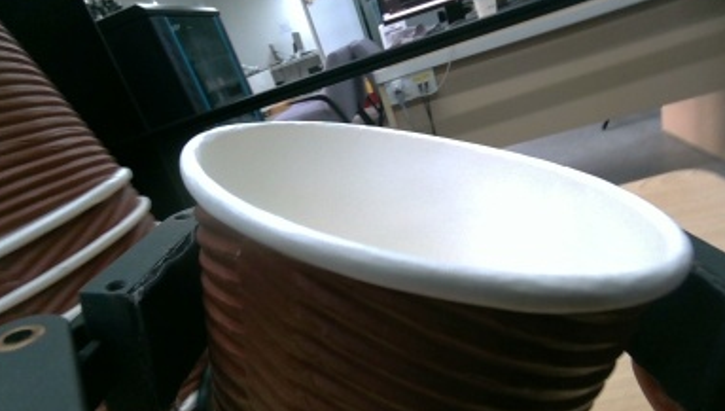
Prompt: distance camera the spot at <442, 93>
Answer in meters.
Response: 1.42

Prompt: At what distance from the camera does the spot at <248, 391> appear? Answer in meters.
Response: 0.07

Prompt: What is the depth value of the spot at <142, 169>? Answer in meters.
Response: 1.32

